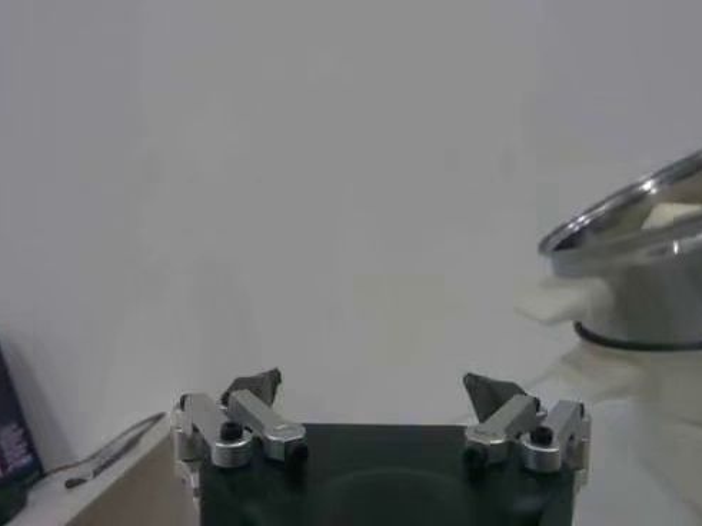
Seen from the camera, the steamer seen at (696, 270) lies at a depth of 23.9cm.
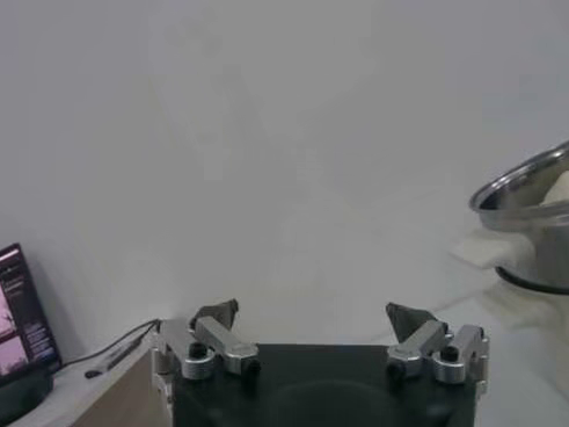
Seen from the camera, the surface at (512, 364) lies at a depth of 46.0cm.
